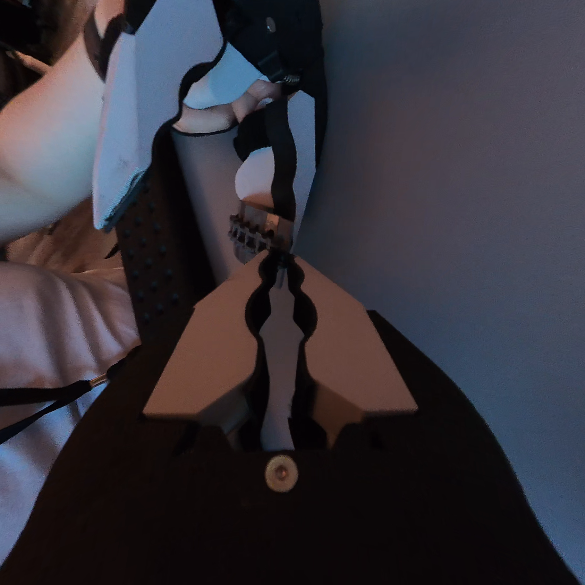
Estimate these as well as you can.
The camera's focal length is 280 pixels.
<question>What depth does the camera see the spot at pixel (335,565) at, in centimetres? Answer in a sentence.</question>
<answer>It's roughly 4.3 cm from the lens.</answer>
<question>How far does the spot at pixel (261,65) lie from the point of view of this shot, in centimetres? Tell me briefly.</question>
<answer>13.6 cm from the camera.</answer>
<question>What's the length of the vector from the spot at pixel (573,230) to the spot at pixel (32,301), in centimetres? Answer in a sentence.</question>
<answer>It's about 40.3 cm.</answer>
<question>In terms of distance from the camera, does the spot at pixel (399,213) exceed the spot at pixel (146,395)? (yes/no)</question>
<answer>Yes</answer>
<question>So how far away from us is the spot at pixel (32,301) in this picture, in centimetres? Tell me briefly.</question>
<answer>About 27.1 cm.</answer>
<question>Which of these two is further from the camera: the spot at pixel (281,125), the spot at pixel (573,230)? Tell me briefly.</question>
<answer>The spot at pixel (281,125).</answer>
